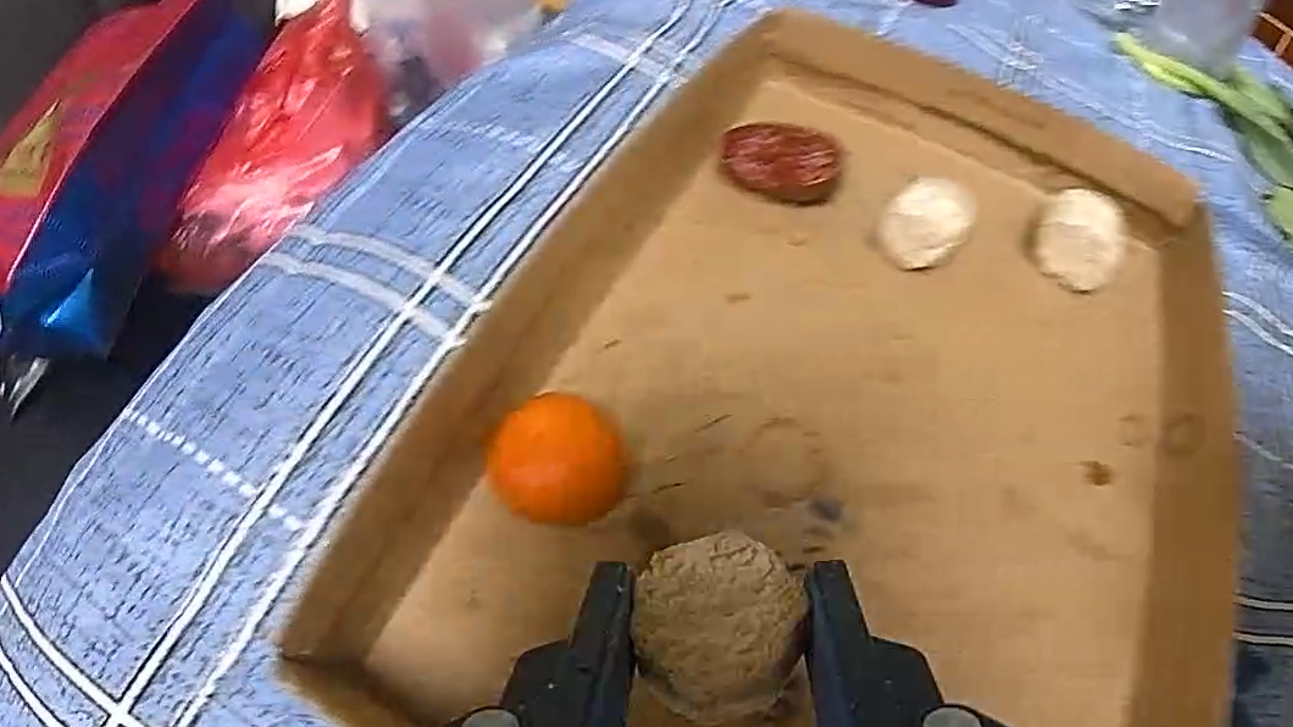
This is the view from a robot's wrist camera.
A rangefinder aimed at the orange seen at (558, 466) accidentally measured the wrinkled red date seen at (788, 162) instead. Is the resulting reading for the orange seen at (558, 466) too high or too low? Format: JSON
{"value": "too high"}
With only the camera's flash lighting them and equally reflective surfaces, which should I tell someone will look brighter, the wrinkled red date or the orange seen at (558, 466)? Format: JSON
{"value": "the orange"}
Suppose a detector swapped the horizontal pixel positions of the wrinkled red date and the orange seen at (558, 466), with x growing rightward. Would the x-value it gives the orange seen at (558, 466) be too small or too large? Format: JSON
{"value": "too large"}
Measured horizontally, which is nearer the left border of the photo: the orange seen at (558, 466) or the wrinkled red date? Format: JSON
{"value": "the orange"}
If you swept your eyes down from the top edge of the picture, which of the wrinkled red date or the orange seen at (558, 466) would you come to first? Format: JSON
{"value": "the wrinkled red date"}
